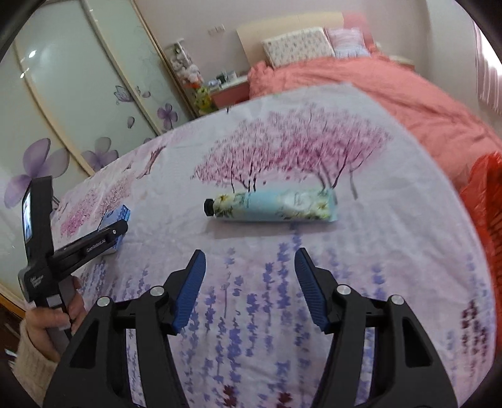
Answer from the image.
the pale blue floral squeeze tube at <271, 206> grasp width (cm): 2.7
the pale blue floral squeeze tube at <271, 206> span (cm): 11.5
dist the tree-patterned sheet at <392, 251> to the pale blue floral squeeze tube at <271, 206> (cm): 9.9
depth to the pale blue floral squeeze tube at <271, 206> (cm): 14.8
